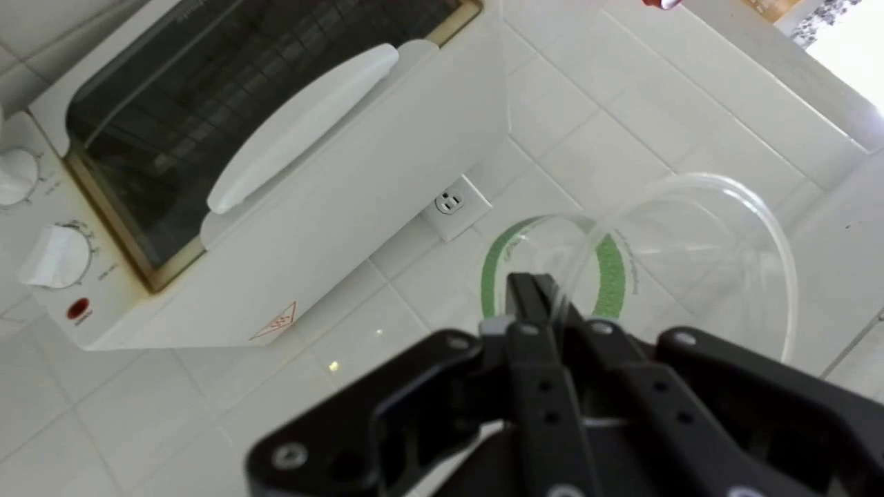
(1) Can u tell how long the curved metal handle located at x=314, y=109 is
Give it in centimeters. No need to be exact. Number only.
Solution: 15
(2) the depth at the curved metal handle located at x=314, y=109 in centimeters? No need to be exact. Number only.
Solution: 29
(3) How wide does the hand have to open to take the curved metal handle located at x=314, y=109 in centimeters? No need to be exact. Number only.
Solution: 3
